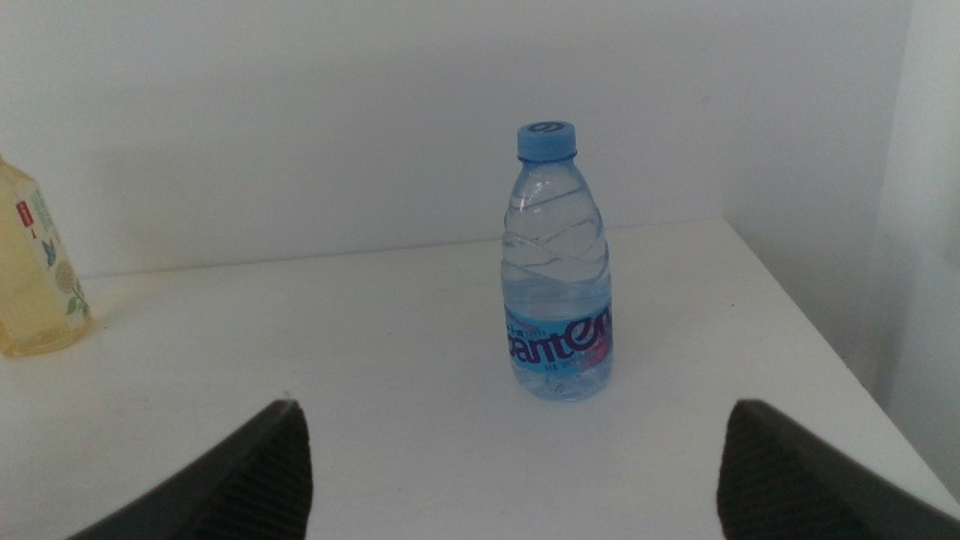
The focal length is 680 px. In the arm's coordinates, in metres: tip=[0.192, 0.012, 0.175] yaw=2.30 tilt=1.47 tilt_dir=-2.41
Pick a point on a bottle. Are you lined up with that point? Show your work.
Bottle: at (555, 267)
Going straight down, the gripper lands: below the picture
Gap right in the picture ≈ 0.028 m
Gap up in the picture ≈ 0.242 m
Picture right, in the arm's axes = (cos(yaw), sin(yaw)) = (cos(2.30), sin(2.30)) = (-0.666, 0.746)
Picture up, in the arm's axes = (-sin(yaw), cos(yaw)) = (-0.746, -0.666)
Move = gap right * picture right + gap up * picture up = 0.028 * (-0.666, 0.746) + 0.242 * (-0.746, -0.666) = (-0.199, -0.140) m
Target = tip + move = (0.192, 0.012) + (-0.199, -0.140) = (-0.007, -0.128) m
Length of the move = sqrt((-0.199)^2 + (-0.140)^2) = 0.243 m
Lined up (within 0.02 m)? 0.243 >= 0.02, so no
